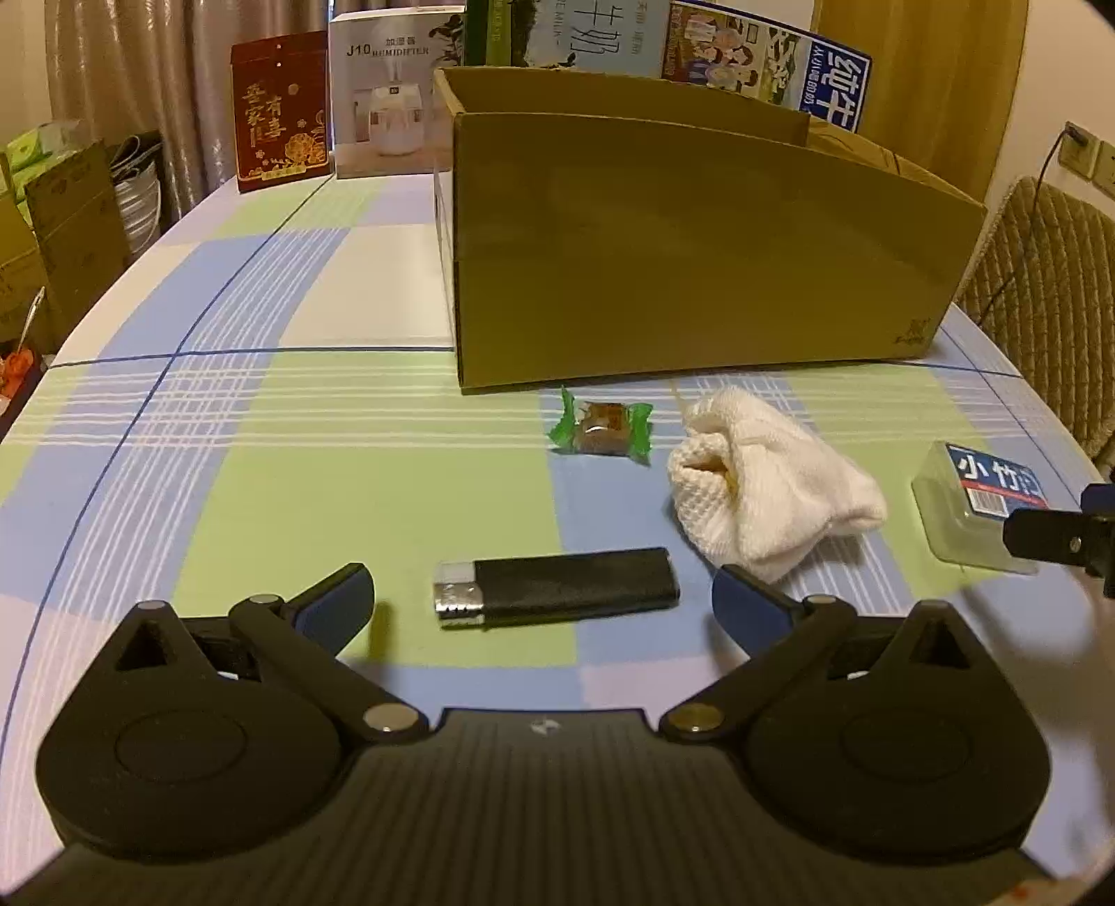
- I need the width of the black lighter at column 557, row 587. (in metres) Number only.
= 0.023
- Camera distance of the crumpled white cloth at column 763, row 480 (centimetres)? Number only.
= 15.0
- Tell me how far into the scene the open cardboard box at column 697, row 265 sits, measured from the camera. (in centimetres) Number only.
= 21.9
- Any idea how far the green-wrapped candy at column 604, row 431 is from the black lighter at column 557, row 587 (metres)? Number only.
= 0.076
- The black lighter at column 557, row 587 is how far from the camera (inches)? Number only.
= 6.5
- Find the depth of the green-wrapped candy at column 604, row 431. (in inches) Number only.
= 8.6
